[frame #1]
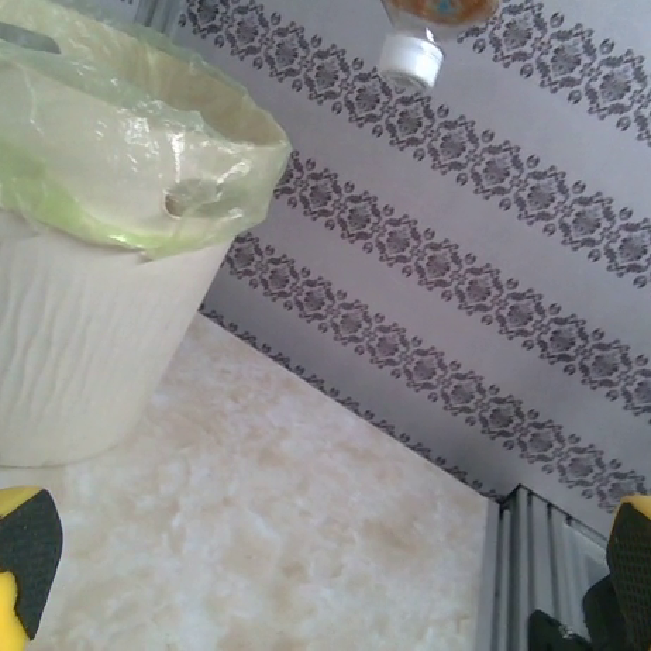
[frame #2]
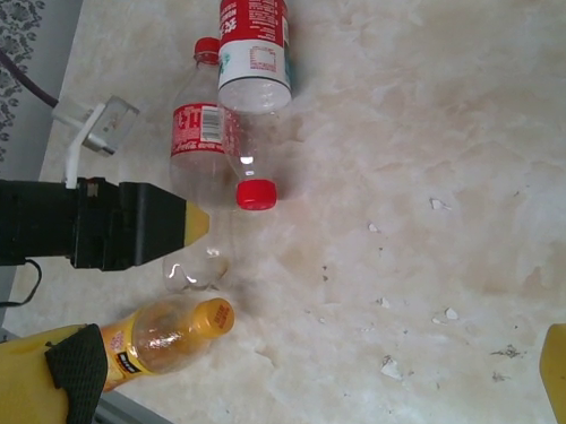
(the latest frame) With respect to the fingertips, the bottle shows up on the left side of the frame.
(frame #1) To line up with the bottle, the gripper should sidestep right.
